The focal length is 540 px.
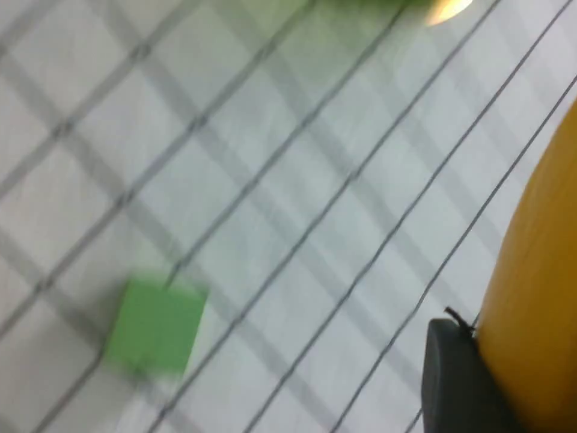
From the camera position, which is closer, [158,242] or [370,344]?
[158,242]

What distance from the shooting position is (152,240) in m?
0.269

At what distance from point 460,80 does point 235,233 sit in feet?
0.553

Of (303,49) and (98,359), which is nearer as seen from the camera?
(98,359)

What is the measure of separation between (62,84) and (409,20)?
191 millimetres

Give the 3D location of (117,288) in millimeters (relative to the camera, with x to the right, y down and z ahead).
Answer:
(-81, 34, 264)

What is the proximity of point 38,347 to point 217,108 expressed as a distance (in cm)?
14.1

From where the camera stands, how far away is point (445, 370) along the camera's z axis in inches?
3.55

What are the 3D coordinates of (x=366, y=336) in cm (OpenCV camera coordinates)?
(4.4, 6.8, 30.5)

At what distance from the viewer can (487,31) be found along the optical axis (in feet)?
1.107

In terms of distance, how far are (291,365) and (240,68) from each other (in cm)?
15.9

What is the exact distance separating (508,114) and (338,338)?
0.593 ft

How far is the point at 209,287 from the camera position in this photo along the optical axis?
0.277 meters

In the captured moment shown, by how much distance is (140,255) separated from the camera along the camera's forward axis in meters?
0.267

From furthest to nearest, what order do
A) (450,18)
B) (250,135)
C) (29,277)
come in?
(450,18) → (250,135) → (29,277)

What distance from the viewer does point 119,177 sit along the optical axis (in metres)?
0.266

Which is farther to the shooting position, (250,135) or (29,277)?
(250,135)

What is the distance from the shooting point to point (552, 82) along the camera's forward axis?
0.358m

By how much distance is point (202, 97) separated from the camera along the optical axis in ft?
0.918

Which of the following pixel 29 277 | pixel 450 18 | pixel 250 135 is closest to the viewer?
pixel 29 277

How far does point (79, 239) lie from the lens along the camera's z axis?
0.260 m

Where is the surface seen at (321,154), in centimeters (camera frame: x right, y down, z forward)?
(1.8, -3.4, 29.9)

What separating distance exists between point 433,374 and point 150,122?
21.0cm
